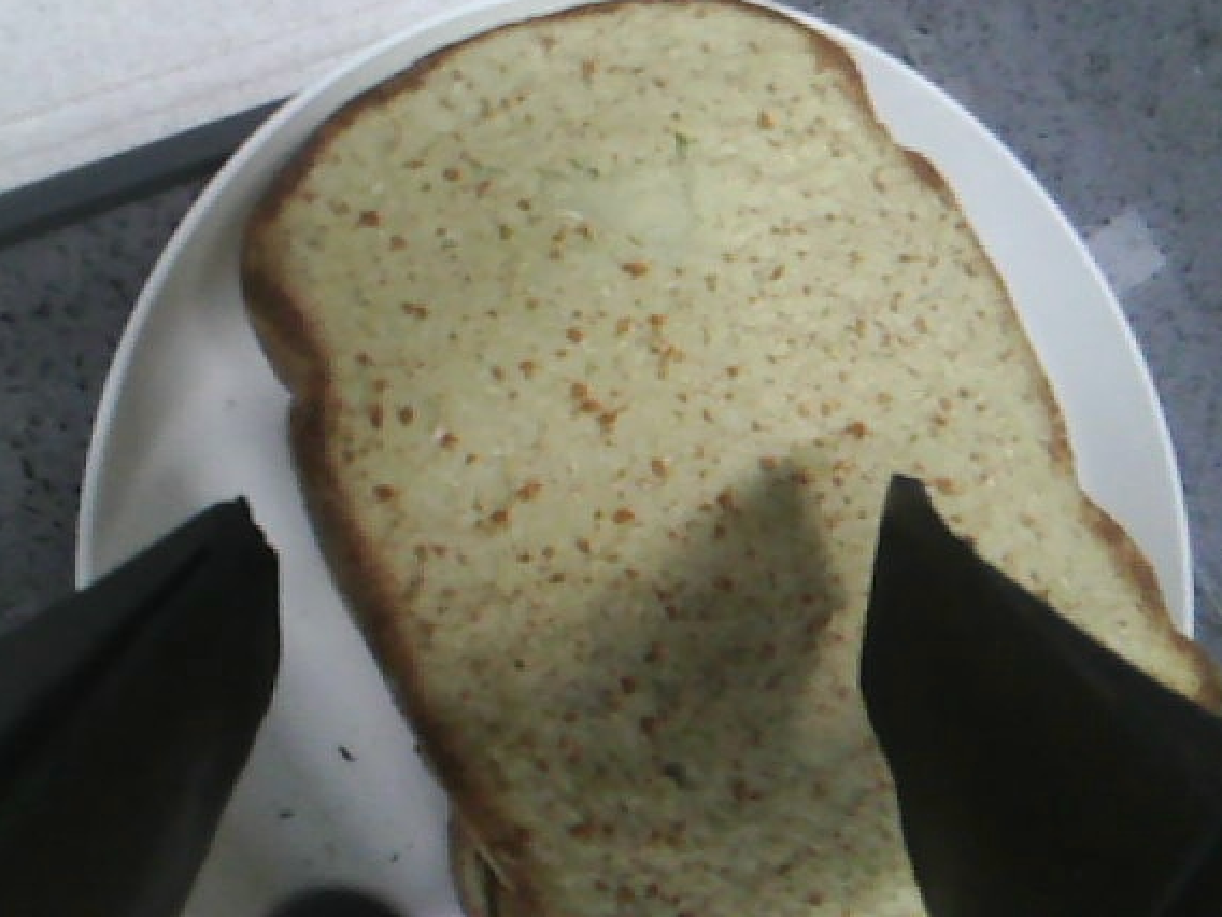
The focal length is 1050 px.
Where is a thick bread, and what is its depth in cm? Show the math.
Location: (616, 308)
Edges: (374, 648), (1008, 304)
Size in the image = √((1008 - 374)² + (648 - 304)²) = 721 px
Real size ≈ 10.6 cm
Depth = focal length × real size / size in the image = 1050 × 10.6 / 721 = 15.4 cm
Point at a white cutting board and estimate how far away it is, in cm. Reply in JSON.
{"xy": [95, 22], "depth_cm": 15.9}
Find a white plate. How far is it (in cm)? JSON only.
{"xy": [192, 412], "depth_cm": 14.9}
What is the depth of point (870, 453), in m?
0.151
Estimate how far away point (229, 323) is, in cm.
15.0
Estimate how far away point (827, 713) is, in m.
0.144
